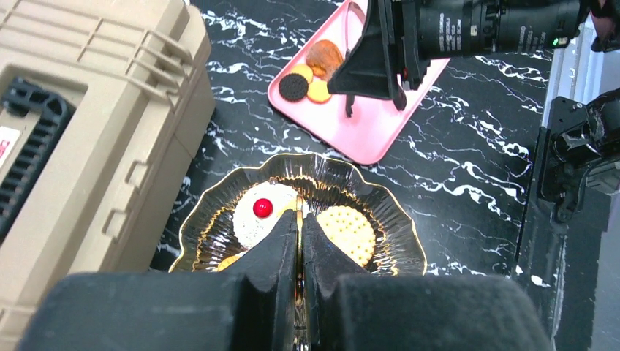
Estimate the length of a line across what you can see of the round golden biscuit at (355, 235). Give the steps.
Physical span ≈ 4.4 cm
Edges: (328, 208), (373, 253)
Span in pixels = √((373 − 328)² + (253 − 208)²) = 64 px
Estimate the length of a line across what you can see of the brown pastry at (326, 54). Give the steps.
Physical span ≈ 5.9 cm
Edges: (313, 72), (334, 44)
Span in pixels = √((334 − 313)² + (72 − 44)²) = 35 px
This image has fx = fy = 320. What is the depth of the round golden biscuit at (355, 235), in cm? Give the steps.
Depth = focal length × physical span / span in pixels = 320 × 4.4 / 64 = 22.0 cm
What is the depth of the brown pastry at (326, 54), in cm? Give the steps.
Depth = focal length × physical span / span in pixels = 320 × 5.9 / 35 = 53.9 cm
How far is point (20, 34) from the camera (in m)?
0.294
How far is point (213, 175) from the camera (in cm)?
48.8
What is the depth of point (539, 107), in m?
0.555
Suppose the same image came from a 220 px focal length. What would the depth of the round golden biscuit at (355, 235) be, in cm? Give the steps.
Depth = focal length × physical span / span in pixels = 220 × 4.4 / 64 = 15.1 cm
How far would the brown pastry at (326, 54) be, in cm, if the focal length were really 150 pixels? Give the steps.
Depth = focal length × physical span / span in pixels = 150 × 5.9 / 35 = 25.3 cm
